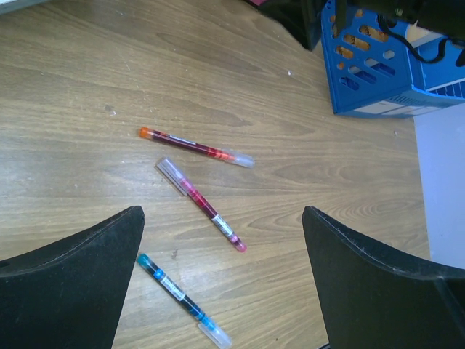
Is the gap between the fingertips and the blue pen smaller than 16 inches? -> yes
